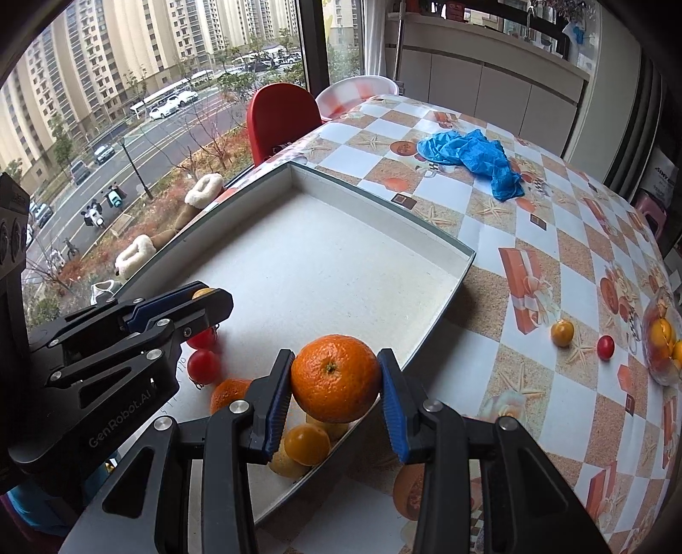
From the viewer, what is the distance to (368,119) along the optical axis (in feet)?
1.272

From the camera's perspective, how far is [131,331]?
0.377 feet

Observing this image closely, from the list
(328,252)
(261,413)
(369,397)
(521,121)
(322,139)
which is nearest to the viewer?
(261,413)

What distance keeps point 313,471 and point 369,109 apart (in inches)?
21.37

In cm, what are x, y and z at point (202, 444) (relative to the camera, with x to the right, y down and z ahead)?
(-4.1, 4.8, 6.4)

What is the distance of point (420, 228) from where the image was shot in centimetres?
20.4

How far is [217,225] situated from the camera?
0.233 meters

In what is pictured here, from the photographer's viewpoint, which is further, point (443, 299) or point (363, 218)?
point (363, 218)

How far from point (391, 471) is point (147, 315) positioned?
0.574 feet

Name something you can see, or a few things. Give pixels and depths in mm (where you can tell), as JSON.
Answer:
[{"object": "blue crumpled cloth", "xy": [473, 156], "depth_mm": 281}, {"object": "yellow fruit", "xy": [562, 333]}, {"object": "large orange", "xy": [336, 378], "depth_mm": 95}]

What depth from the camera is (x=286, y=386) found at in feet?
0.325

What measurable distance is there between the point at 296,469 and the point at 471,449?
9.7 centimetres

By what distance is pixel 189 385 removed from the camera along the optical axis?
0.164 metres

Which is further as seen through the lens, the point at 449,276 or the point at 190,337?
the point at 449,276

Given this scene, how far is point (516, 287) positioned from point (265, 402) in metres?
0.226

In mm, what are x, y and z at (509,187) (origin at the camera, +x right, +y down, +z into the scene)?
(226, -134, 264)

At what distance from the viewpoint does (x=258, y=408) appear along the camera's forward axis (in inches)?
3.10

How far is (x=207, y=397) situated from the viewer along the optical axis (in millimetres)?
159
